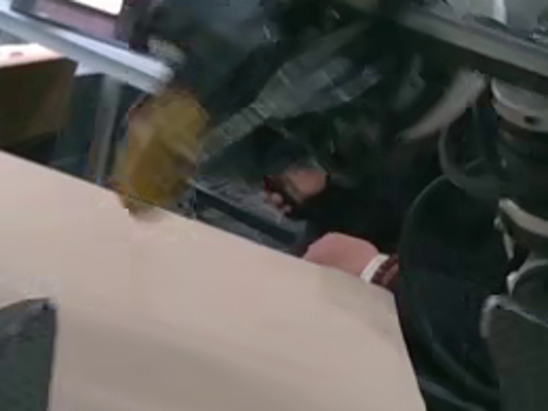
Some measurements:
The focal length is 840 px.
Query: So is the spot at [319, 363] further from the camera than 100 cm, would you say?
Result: No
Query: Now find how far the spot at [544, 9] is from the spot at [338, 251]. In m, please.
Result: ~0.549 m
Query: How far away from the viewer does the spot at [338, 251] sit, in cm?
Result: ~81.8 cm
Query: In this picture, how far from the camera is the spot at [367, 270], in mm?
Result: ~777 mm
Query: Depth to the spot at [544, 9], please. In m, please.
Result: ~0.280 m
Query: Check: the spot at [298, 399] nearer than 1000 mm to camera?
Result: Yes
